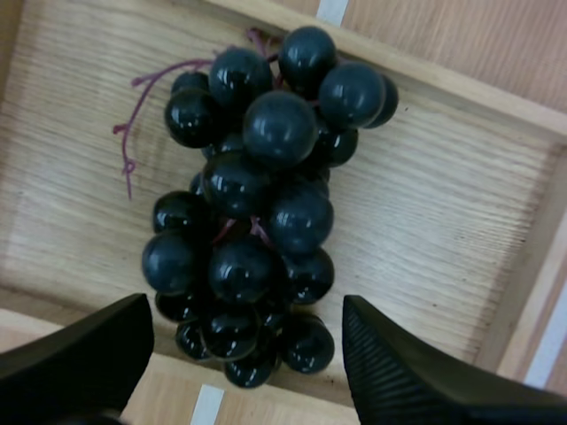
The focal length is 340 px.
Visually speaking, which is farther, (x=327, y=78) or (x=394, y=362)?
(x=327, y=78)

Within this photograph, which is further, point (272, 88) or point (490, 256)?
point (490, 256)

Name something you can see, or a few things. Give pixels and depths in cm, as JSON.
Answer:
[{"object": "grapes", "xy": [257, 204], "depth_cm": 10.3}, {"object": "purple stem", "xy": [143, 97], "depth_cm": 14.5}]

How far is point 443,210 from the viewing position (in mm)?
161

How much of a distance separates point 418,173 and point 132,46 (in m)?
0.138

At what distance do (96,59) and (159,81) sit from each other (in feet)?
0.093

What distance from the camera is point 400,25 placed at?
157 mm

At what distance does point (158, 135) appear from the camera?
152 millimetres

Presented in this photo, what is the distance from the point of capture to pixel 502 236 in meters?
0.163

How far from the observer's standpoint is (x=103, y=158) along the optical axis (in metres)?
0.152

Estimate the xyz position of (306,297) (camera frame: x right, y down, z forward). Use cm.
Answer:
(0.7, 2.7, 11.3)

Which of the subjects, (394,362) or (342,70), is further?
(342,70)

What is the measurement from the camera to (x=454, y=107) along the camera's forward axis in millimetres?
153

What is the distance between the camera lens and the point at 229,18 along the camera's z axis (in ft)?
0.458

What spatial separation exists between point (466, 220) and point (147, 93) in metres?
0.155

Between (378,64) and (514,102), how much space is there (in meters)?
0.058

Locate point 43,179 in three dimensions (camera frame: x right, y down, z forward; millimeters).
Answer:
(-109, -17, 153)

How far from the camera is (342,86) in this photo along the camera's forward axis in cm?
10.4
